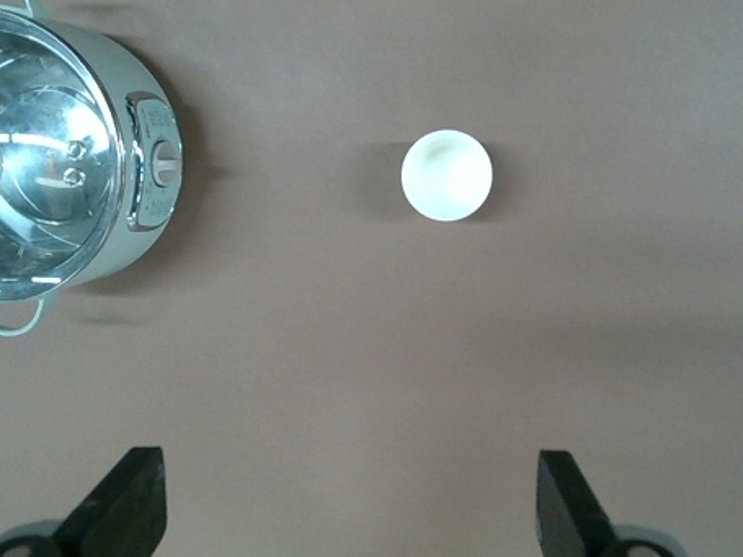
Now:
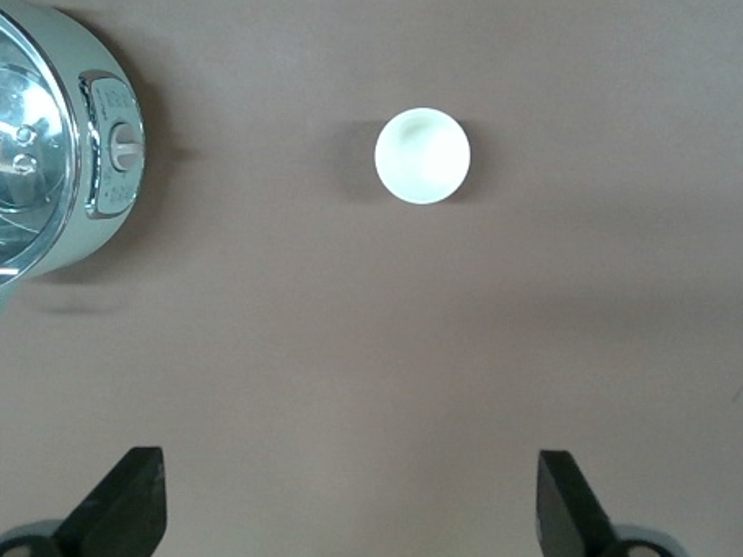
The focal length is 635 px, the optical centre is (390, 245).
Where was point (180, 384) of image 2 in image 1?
[208, 394]
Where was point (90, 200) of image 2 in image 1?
[132, 213]
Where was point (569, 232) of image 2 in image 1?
[587, 252]
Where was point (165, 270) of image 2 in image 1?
[197, 283]
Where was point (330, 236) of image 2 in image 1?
[356, 252]
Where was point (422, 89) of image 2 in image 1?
[447, 112]
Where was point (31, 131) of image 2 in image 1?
[82, 146]
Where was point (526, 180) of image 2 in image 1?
[546, 201]
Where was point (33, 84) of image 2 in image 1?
[81, 104]
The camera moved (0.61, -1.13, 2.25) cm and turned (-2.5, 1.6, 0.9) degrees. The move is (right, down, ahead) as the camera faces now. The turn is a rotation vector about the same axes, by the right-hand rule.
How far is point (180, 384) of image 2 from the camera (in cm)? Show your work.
Same point in image 1: (208, 394)
Lens distortion: small
Without the rotation = (208, 394) rotated by (2.5, -1.6, -0.9) degrees = (193, 369)
Parallax in y = 369 - 384 = -15 px
Pixels from centre = 369 - 245 = 124 px
Depth = (focal length * move down - pixels from centre * move ahead) / parallax = (635 * (-1.13) - 124 * 2.25) / (-15) = (-717.55 - 279) / (-15) = -996.55 / (-15) = 66.4 cm
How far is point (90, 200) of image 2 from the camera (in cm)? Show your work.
Same point in image 1: (132, 213)
Lens distortion: small
Without the rotation = (132, 213) rotated by (2.5, -1.6, -0.9) degrees = (110, 189)
Parallax in x = 110 - 90 = 20 px
Pixels from centre = 110 - 390 = -280 px
Depth = (focal length * move right - pixels from centre * move ahead) / parallax = (635 * 0.61 - (-280) * 2.25) / 20 = (387.35 - (-630)) / 20 = 1017.35 / 20 = 50.9 cm
